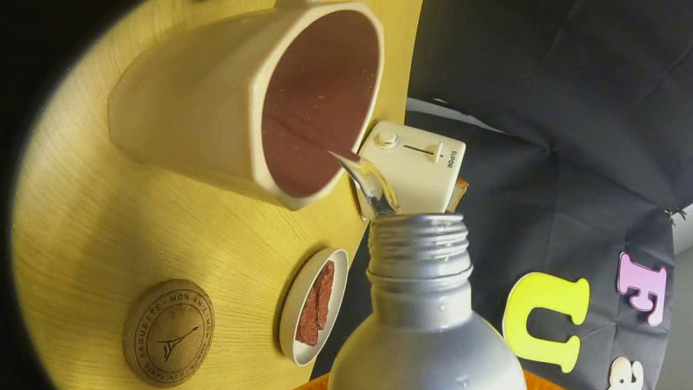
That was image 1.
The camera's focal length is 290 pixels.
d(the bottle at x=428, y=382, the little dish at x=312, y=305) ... 307 mm
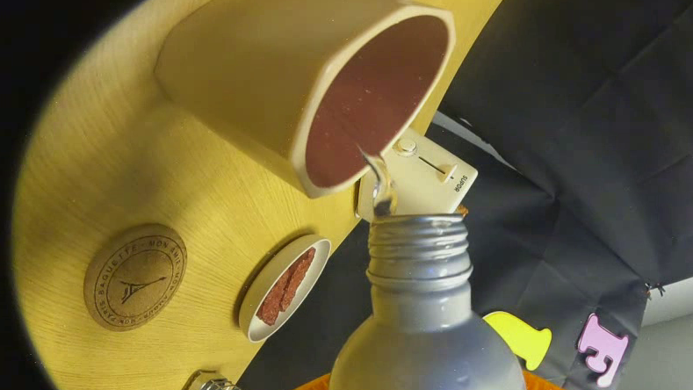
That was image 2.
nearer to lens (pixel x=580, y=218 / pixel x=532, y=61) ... Pixel x=532, y=61
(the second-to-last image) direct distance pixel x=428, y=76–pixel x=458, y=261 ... 972 mm
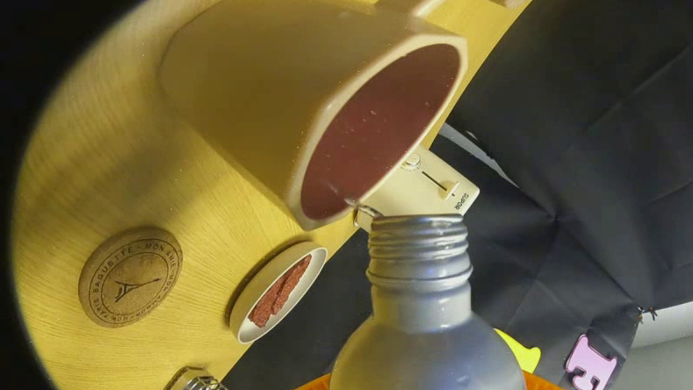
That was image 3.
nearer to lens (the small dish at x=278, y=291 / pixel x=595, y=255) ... The small dish at x=278, y=291
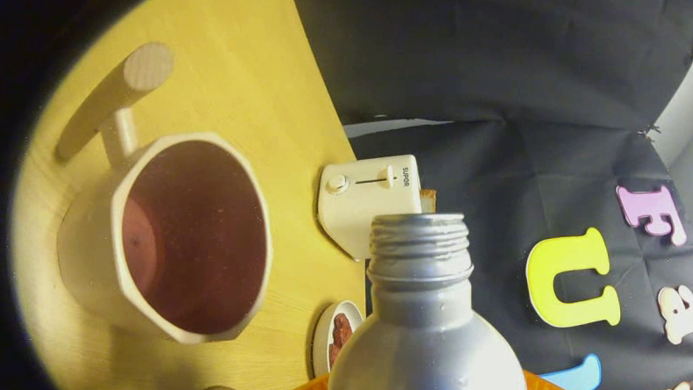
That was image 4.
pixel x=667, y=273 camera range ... 453 mm
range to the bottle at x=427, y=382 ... 57 mm
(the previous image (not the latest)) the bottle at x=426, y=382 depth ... 57 mm
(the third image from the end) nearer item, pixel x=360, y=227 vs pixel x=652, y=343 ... Pixel x=360, y=227
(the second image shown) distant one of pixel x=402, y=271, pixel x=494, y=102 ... Pixel x=494, y=102
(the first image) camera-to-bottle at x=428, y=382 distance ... 57 mm
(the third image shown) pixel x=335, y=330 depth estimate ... 614 mm
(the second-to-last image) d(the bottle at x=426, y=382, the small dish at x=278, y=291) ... 322 mm
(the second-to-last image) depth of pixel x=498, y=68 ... 739 mm
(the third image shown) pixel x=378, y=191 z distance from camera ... 438 mm
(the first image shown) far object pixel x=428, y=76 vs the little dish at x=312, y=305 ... Pixel x=428, y=76
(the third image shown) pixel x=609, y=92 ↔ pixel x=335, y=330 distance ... 1072 mm
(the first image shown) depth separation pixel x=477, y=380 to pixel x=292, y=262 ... 264 mm
